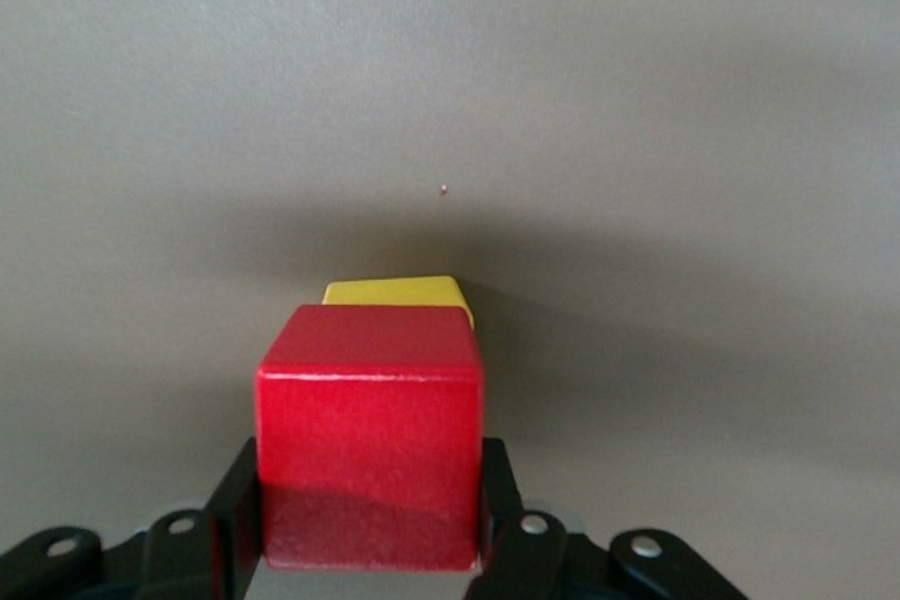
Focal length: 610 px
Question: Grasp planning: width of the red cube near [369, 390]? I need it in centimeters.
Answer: 5.0

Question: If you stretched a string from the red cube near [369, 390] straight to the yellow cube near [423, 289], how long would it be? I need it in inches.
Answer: 3.6

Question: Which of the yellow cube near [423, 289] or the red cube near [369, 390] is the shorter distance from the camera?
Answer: red cube

